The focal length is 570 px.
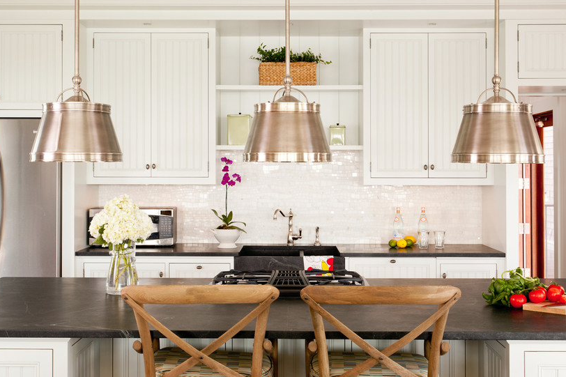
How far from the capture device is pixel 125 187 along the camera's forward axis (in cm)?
466

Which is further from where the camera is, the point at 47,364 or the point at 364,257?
the point at 364,257

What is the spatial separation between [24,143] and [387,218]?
279 centimetres

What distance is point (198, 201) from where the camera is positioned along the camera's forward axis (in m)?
4.65

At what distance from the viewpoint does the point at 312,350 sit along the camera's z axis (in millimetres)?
1946

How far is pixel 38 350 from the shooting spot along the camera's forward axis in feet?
6.96

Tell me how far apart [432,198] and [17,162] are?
3.13 metres

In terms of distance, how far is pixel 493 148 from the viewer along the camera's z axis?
198 cm

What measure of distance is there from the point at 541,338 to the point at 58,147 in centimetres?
182

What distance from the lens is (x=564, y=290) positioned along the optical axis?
2.61 meters

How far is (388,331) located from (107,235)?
125 centimetres

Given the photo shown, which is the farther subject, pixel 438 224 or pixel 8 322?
pixel 438 224

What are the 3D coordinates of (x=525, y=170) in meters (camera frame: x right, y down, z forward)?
(2.66, -0.20, 6.29)

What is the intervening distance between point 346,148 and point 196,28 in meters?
1.44

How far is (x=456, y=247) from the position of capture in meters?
4.40

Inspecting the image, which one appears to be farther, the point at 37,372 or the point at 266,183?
the point at 266,183

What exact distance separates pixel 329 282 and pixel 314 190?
2125 mm

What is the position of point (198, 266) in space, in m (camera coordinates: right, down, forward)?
(-0.60, 0.55, 4.07)

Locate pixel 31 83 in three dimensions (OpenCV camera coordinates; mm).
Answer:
(-1800, -747, 4082)

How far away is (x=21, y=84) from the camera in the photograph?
4.08 m

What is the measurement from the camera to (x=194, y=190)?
4.65 meters
